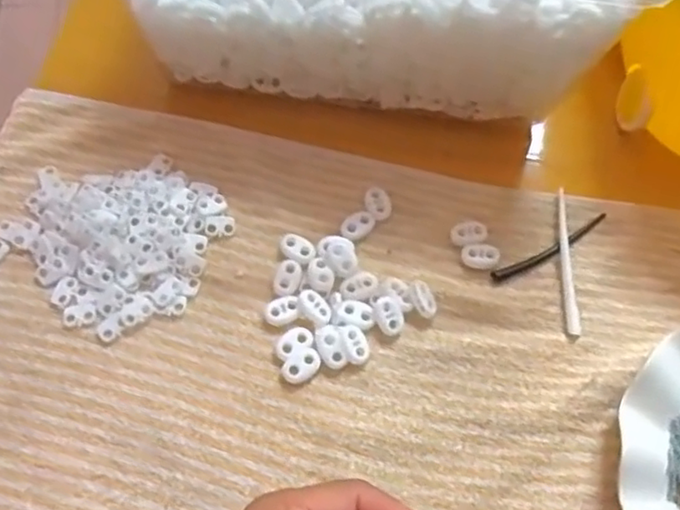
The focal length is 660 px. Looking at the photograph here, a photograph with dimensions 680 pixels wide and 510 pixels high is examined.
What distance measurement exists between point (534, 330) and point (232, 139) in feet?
0.710

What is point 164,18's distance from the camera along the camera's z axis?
37.4 cm

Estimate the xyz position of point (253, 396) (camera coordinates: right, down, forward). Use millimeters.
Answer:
(-47, 78, 362)

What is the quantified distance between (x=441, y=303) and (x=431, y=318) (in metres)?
0.011

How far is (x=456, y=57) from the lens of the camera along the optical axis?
1.258 ft

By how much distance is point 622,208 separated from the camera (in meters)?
0.427

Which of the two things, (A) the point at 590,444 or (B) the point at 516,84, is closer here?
(A) the point at 590,444

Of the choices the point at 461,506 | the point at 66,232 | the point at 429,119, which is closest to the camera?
the point at 461,506

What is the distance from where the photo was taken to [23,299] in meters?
0.376

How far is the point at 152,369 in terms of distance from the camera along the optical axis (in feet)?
1.194

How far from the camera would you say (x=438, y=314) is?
0.385 meters

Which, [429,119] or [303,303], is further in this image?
[429,119]

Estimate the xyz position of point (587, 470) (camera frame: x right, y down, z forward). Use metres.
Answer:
(0.130, 0.113, 0.358)

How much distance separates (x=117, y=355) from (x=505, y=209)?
0.248 meters

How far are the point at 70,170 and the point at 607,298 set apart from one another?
1.108ft

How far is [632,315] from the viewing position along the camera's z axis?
1.304 ft

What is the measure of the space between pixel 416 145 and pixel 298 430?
33.6cm

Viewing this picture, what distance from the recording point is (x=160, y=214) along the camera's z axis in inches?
15.69

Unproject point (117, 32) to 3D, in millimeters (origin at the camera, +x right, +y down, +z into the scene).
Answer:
(-174, -175, 511)

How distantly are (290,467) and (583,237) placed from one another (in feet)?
0.736

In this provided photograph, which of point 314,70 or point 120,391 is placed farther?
point 314,70

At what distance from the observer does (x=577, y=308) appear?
0.390m

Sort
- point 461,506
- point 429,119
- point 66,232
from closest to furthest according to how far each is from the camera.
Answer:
point 461,506 < point 66,232 < point 429,119
